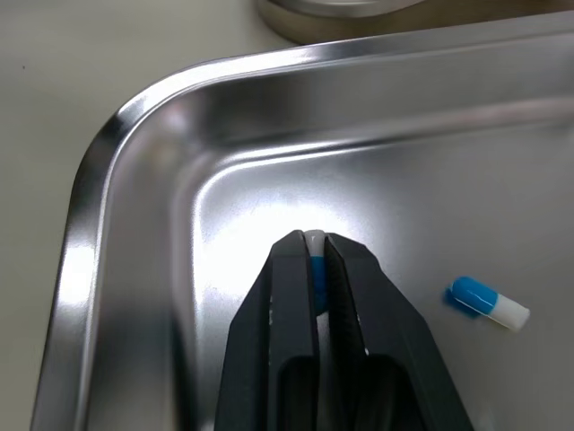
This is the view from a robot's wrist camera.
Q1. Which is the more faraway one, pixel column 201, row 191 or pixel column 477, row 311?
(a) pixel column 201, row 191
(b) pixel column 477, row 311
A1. a

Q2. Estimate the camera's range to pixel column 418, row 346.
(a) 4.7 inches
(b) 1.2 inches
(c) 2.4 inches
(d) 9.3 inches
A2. c

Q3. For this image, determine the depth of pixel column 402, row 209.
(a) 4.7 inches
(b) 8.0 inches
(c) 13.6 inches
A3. a

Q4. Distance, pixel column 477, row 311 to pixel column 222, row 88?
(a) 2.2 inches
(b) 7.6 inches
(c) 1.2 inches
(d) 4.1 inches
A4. d

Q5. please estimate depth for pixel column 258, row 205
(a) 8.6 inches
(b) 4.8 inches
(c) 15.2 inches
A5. b

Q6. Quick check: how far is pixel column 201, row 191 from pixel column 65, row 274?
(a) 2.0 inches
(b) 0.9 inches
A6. a

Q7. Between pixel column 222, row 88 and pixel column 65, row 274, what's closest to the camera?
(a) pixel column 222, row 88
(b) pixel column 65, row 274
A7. b

